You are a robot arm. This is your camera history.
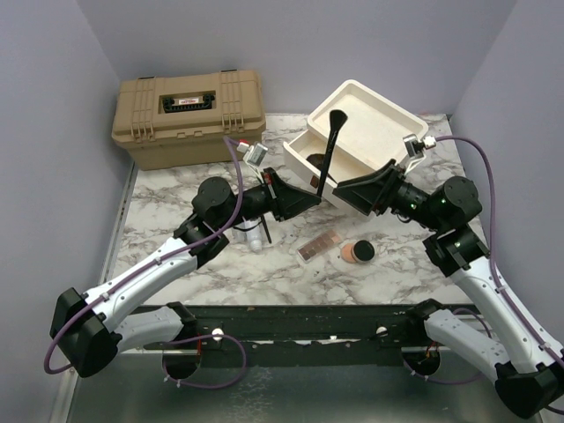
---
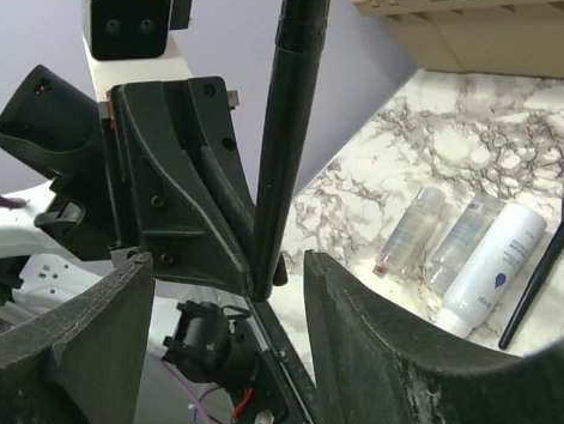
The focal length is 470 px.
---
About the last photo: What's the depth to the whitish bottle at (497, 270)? As far as I can tell, the whitish bottle at (497, 270) is 47.4 centimeters from the camera.
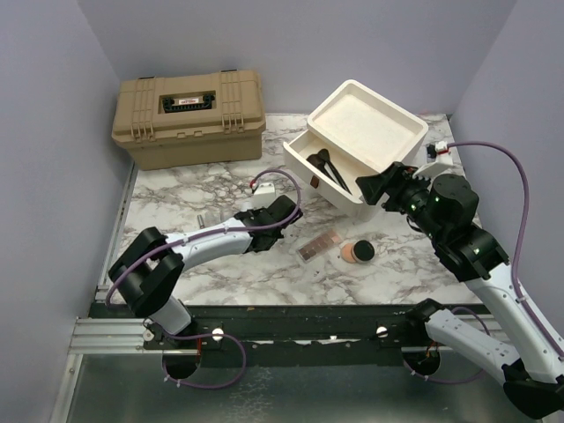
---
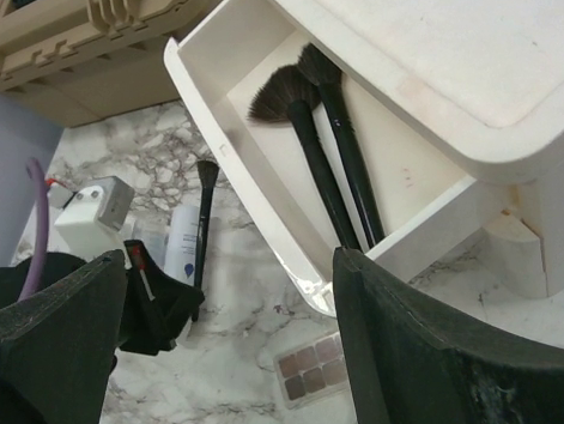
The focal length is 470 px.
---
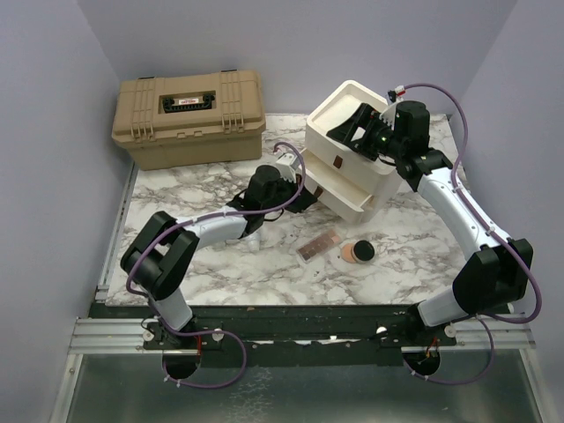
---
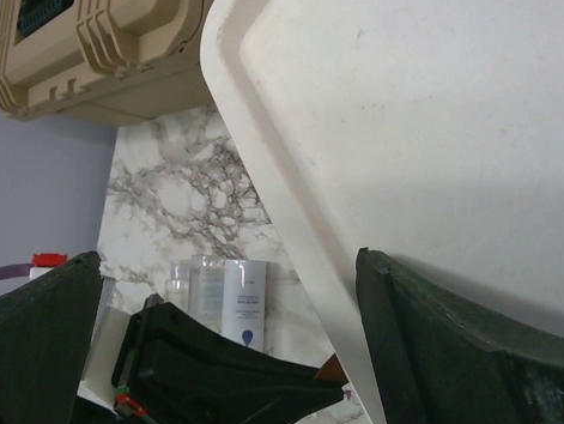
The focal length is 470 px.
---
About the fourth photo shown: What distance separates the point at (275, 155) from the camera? The depth at the point at (275, 155) is 36.1 centimeters.
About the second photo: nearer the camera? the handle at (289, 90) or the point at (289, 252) Between the handle at (289, 90) and the point at (289, 252), the one that comes first in depth is the handle at (289, 90).
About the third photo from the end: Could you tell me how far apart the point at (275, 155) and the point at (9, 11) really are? The actual distance between the point at (275, 155) and the point at (9, 11) is close to 48.6 centimeters.
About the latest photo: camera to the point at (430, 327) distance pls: The camera sees the point at (430, 327) at a depth of 9.4 centimeters.
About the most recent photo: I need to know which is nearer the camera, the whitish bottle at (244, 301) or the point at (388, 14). Between the whitish bottle at (244, 301) and the point at (388, 14), the lens is nearest to the point at (388, 14).
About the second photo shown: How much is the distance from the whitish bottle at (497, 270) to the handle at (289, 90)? The distance of the whitish bottle at (497, 270) from the handle at (289, 90) is about 40.4 centimeters.
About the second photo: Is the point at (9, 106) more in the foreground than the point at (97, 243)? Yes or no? yes
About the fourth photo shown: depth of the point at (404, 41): The depth of the point at (404, 41) is 24.5 centimeters.
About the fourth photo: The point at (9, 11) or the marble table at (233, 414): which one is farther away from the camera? Comparing the marble table at (233, 414) and the point at (9, 11), the more distant object is the point at (9, 11).
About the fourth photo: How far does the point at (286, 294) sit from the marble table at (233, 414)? As the crow flies, the marble table at (233, 414) to the point at (286, 294) is 13.2 centimeters.
